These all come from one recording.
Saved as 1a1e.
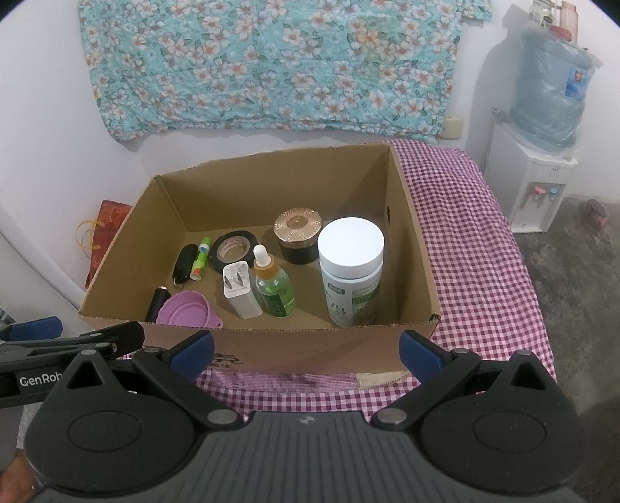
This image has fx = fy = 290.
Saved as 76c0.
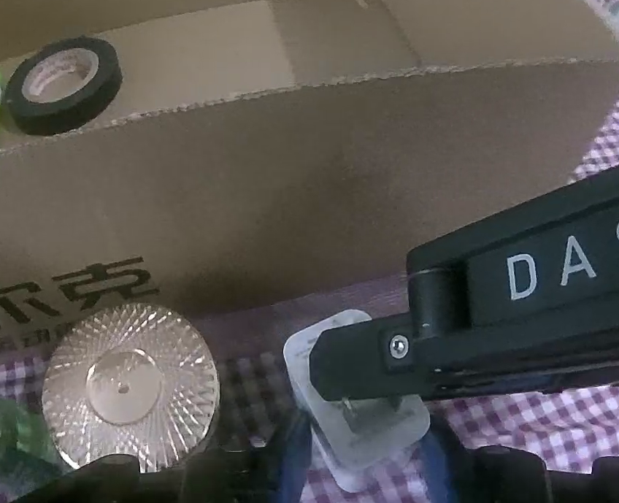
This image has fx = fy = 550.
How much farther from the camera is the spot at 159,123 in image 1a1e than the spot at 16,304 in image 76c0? 70.3 cm
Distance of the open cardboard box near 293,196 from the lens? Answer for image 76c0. 16.8 cm
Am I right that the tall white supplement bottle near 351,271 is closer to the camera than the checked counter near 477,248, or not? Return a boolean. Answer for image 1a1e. true
